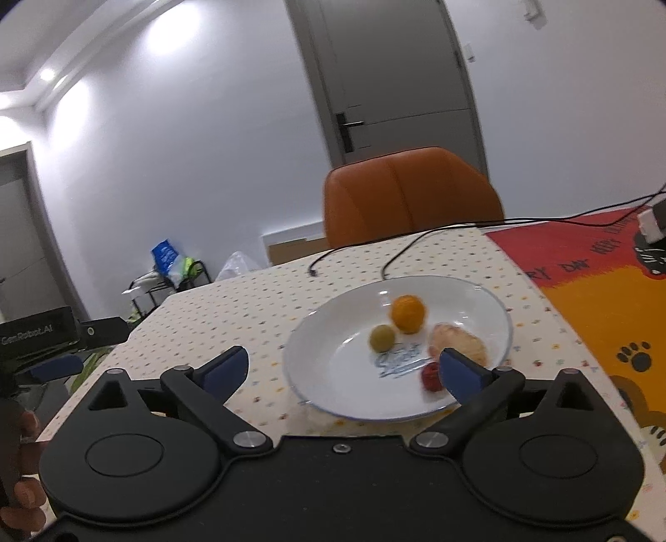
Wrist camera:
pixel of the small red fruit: (431, 376)
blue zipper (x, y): No blue zipper in view
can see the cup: No
